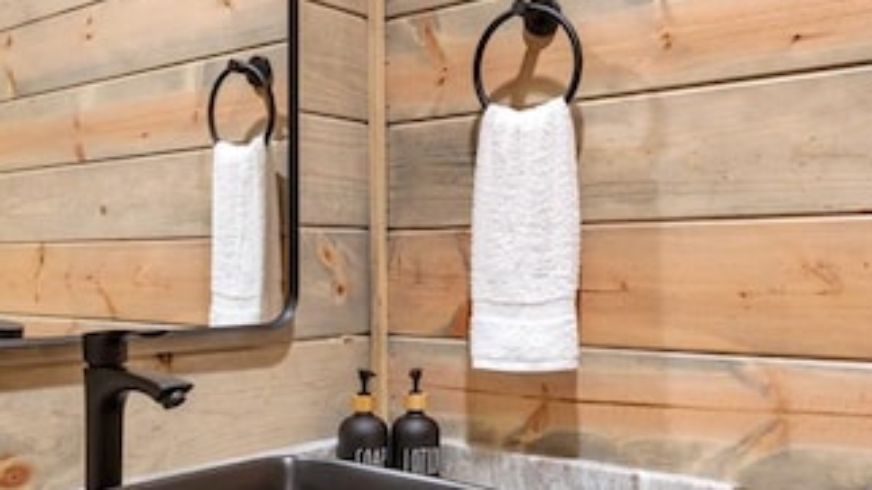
does pixel [20, 315] sit closer to the lens than pixel [212, 93] does
Yes.
At what distance from the camera does the folded white towel @ [526, 239] appear?
Roughly 1.60 m.
Pixel [434, 147] — depth?
Roughly 1.84 m.
What's the straight distance from the soap dispenser @ [418, 434] over to the folded white towel @ [526, 239]?
Roughly 0.35 m.
Let me know the depth of the soap dispenser @ [418, 434].
Roughly 1.71 m.
Range to pixel [331, 309]?
Roughly 1.85 m.
